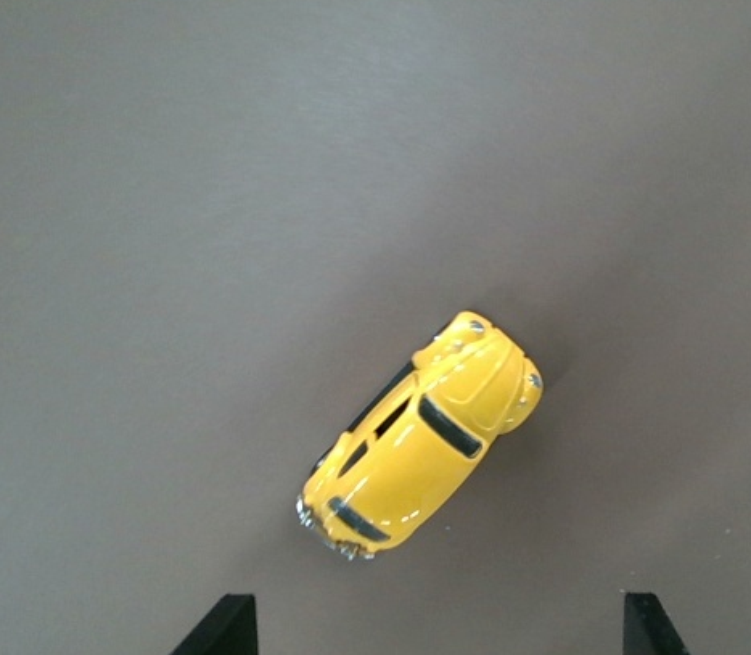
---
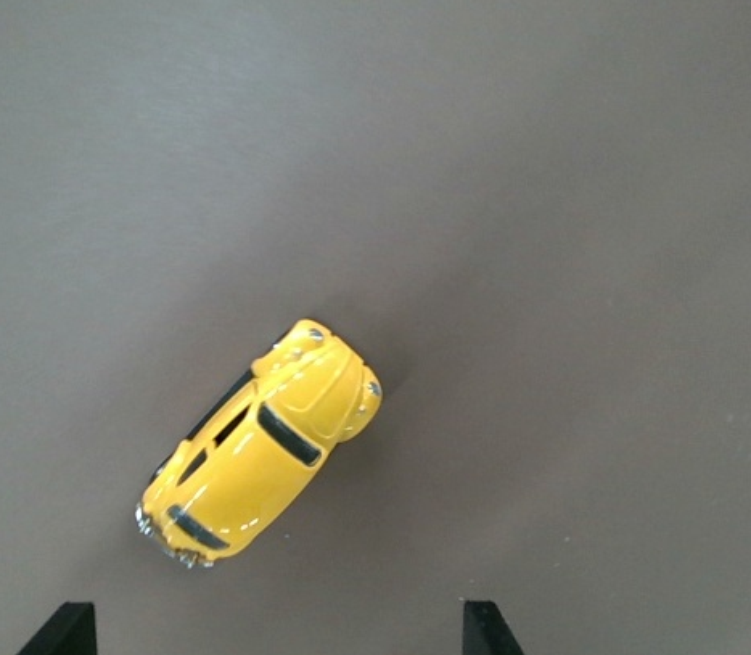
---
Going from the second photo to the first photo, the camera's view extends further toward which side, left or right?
left

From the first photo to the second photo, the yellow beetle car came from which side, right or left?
right

